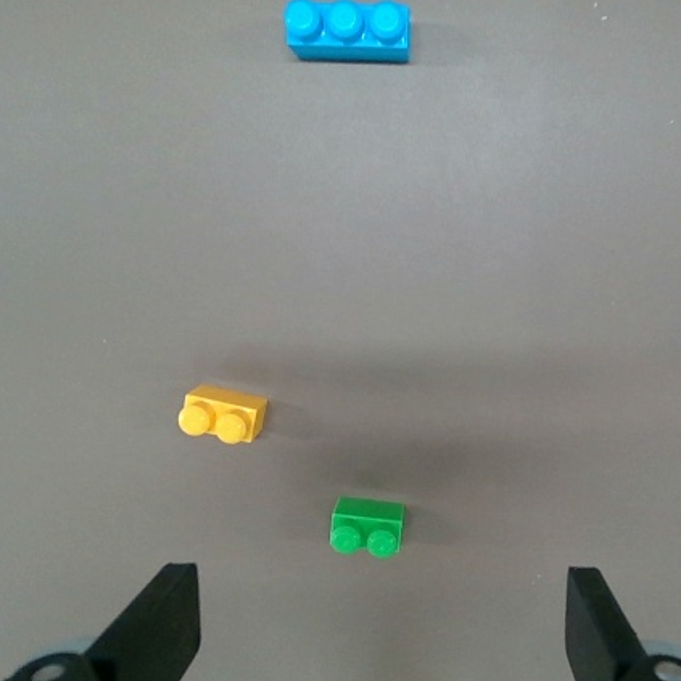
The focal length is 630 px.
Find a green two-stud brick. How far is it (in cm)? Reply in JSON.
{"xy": [367, 524], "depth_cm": 55.0}
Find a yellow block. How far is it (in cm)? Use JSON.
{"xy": [229, 414], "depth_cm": 52.1}
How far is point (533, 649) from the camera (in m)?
0.622
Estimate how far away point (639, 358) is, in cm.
56.4
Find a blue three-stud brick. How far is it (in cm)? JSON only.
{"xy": [343, 31], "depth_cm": 46.0}
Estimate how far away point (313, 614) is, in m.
0.615
